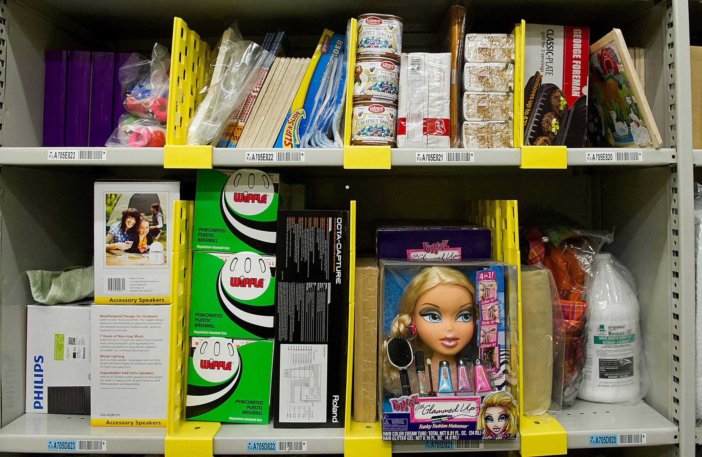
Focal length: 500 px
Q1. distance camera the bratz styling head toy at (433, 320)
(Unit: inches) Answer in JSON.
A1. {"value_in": 34.8}

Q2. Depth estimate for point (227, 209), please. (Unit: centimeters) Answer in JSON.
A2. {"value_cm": 92.5}

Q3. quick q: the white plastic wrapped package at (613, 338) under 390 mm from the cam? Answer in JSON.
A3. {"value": false}

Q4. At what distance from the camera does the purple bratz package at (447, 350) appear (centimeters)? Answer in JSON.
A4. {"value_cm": 87.4}

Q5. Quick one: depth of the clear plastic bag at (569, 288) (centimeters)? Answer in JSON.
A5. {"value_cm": 98.3}

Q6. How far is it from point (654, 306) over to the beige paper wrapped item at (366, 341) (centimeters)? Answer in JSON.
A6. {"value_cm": 56.5}

